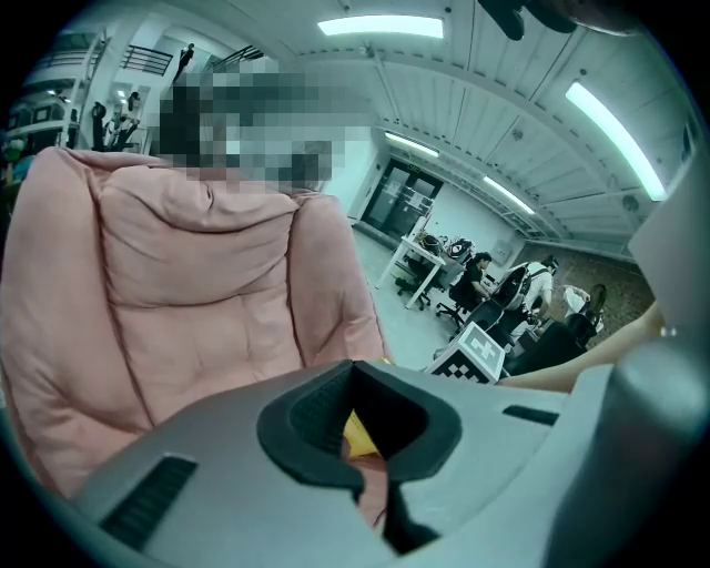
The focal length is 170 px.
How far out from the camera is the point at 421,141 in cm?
273.6

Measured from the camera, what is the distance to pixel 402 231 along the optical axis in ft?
14.79

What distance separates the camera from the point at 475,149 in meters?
2.19

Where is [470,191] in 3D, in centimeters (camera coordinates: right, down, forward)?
(306.9, -233.4, 352.0)

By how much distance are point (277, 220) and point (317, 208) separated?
0.10 m

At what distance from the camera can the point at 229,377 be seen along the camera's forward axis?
10.37 inches

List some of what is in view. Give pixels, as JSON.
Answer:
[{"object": "yellow book", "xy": [358, 436]}]

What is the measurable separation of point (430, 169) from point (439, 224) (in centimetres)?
152.9

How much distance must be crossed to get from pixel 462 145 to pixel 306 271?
3938mm

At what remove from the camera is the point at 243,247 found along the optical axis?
0.28 metres

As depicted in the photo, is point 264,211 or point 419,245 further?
point 419,245

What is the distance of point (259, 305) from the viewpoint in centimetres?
32.3

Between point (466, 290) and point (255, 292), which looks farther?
point (466, 290)

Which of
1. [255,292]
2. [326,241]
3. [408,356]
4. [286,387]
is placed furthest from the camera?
[408,356]

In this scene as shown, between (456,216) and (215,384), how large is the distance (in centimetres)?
522.0

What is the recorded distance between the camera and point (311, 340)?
1.263 ft

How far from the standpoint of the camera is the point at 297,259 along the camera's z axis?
374 millimetres

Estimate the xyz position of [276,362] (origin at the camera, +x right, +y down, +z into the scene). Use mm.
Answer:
(-172, 185, 339)
